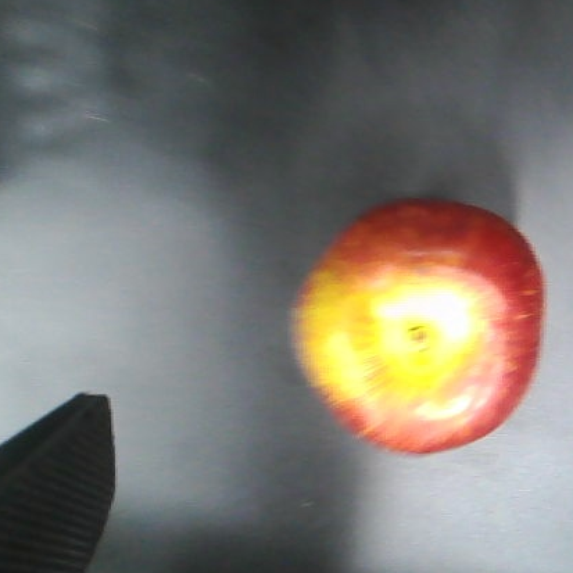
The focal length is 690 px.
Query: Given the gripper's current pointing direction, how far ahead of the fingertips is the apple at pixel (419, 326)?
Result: Approximately 6 centimetres.
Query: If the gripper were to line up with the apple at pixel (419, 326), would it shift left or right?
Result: Right.
